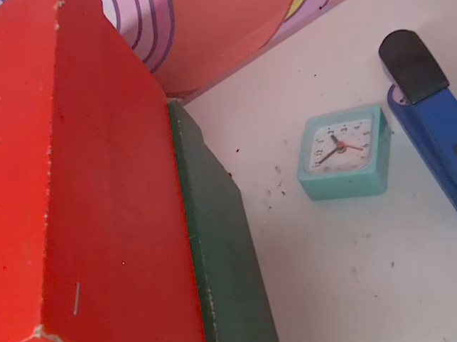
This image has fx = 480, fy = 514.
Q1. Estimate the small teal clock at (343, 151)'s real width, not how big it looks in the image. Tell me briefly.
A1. My estimate is 6.7 centimeters.

